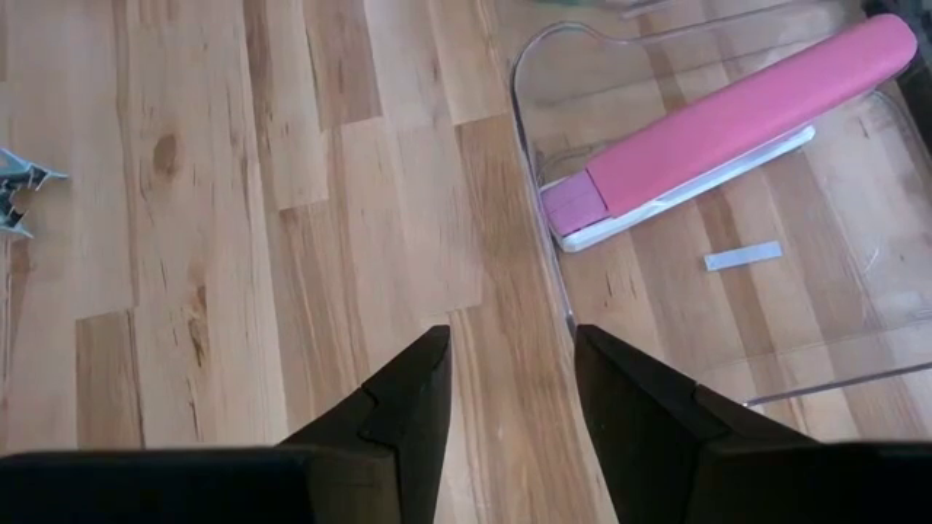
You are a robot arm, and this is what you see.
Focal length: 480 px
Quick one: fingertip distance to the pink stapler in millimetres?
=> Approx. 178 mm
